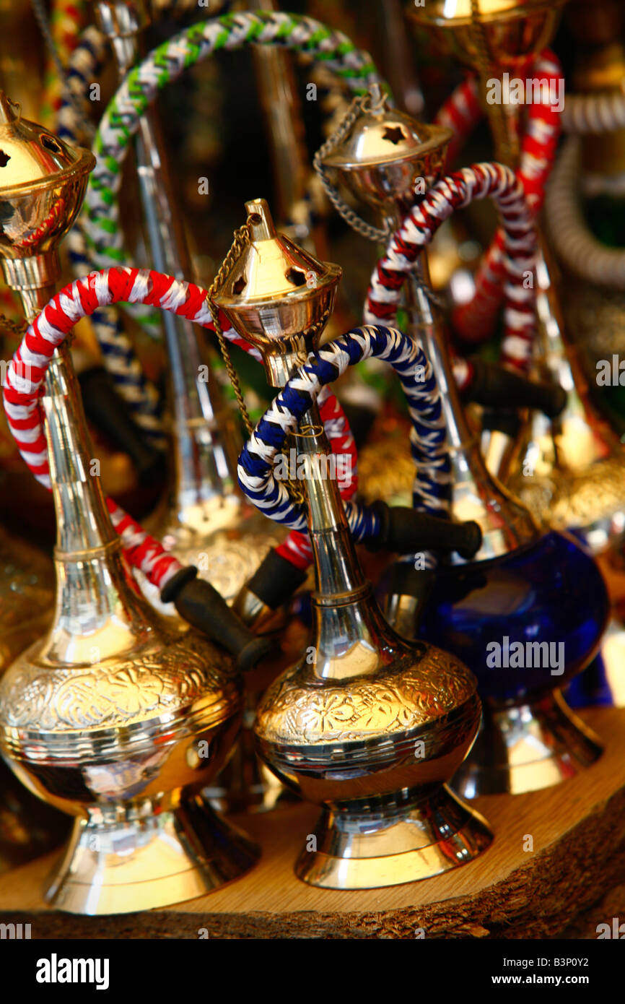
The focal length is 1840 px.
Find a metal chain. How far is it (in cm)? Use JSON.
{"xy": [225, 349], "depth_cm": 75.3}
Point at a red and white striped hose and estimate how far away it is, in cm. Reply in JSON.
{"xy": [527, 174], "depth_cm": 91.9}
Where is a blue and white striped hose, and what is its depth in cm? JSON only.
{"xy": [310, 391], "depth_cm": 71.4}
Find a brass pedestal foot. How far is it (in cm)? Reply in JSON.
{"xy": [148, 859], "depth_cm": 79.5}
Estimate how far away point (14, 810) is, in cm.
88.9
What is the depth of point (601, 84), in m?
1.131
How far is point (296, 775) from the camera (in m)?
0.747
